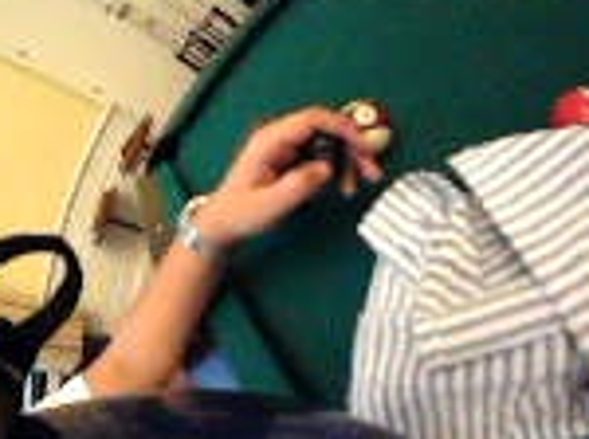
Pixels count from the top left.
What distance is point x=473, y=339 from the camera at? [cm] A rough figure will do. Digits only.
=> 15
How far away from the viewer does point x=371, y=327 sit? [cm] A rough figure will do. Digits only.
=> 22
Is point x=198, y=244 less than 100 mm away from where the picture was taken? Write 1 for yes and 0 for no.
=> 0
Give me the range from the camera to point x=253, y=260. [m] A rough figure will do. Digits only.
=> 0.37
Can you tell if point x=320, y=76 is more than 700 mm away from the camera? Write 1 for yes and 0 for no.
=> 0
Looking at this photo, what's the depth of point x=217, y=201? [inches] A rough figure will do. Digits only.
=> 12
